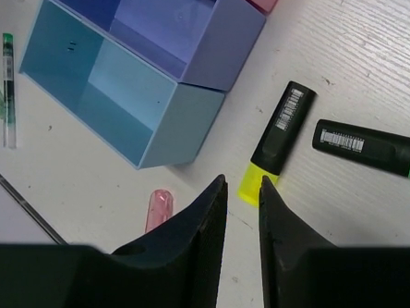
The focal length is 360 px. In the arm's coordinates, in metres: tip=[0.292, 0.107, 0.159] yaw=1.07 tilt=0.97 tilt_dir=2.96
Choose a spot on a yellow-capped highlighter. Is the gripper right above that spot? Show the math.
Yellow-capped highlighter: at (278, 138)
Spot straight below the gripper: (328, 167)
Offset right in the image ~ -0.037 m
Offset up in the image ~ 0.023 m
Image right, in the arm's axes = (cos(yaw), sin(yaw)) = (cos(1.07), sin(1.07)) = (0.480, 0.877)
Image up, in the arm's axes = (-sin(yaw), cos(yaw)) = (-0.877, 0.480)
Move = offset right * image right + offset up * image up = -0.037 * (0.480, 0.877) + 0.023 * (-0.877, 0.480) = (-0.038, -0.021) m
Target = tip + move = (0.292, 0.107) + (-0.038, -0.021) = (0.254, 0.086) m
Length of the move = sqrt((-0.038)**2 + (-0.021)**2) = 0.043 m
Lined up (within 0.02 m)? 0.043 >= 0.02, so no
